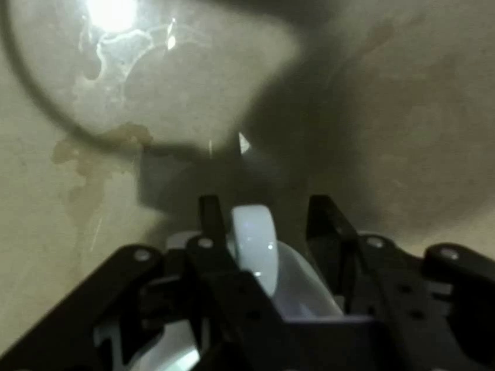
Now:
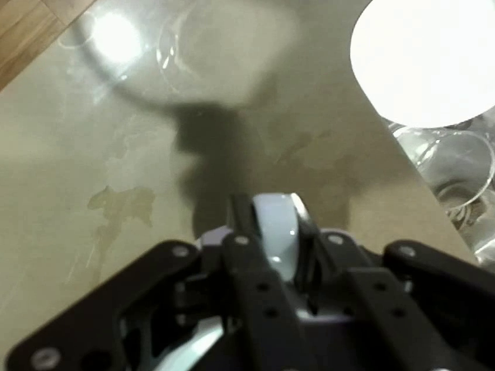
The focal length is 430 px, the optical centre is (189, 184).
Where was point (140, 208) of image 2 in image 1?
[130, 158]
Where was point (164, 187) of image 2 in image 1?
[164, 124]
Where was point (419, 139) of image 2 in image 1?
out of view
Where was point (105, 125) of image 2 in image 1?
[64, 26]
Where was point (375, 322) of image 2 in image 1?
on the gripper
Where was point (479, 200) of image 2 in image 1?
out of view
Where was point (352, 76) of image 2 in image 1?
out of view
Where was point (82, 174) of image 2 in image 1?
[39, 110]
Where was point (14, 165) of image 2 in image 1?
out of view
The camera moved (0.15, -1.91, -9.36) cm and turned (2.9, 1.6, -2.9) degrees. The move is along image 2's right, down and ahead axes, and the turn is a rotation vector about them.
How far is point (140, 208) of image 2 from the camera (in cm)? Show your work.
In image 1: (130, 158)
Lens distortion: small
Corrected for the turn = (130, 158) rotated by (-2.9, -1.6, 2.9) degrees = (119, 176)
Shift in y = 176 - 208 = -32 px
Pixels from centre = 176 - 184 = -8 px
Depth = (focal length * move down - pixels from centre * move ahead) / shift = (430 * (-1.91) - (-8) * (-9.36)) / (-32) = (-821.3 - 74.88) / (-32) = -896.18 / (-32) = 28.0 cm
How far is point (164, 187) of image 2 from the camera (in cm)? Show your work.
In image 1: (164, 124)
Lens distortion: small
Corrected for the turn = (164, 124) rotated by (-2.9, -1.6, 2.9) degrees = (155, 144)
Shift in y = 144 - 187 = -43 px
Pixels from centre = 144 - 184 = -40 px
Depth = (focal length * move down - pixels from centre * move ahead) / shift = (430 * (-1.91) - (-40) * (-9.36)) / (-43) = (-821.3 - 374.4) / (-43) = -1195.7 / (-43) = 27.8 cm
